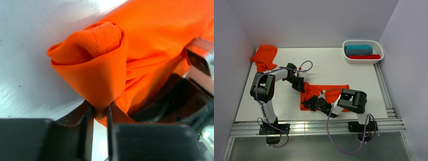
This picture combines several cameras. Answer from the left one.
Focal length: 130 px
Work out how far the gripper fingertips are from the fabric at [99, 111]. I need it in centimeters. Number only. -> 3.3
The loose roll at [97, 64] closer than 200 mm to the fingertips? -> yes
